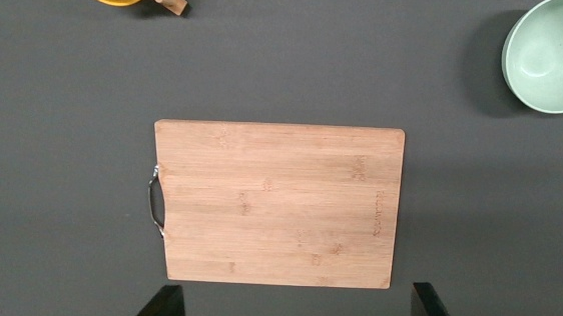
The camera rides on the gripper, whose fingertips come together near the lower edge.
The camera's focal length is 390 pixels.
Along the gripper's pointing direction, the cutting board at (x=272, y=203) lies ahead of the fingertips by 373mm.
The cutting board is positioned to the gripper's left.
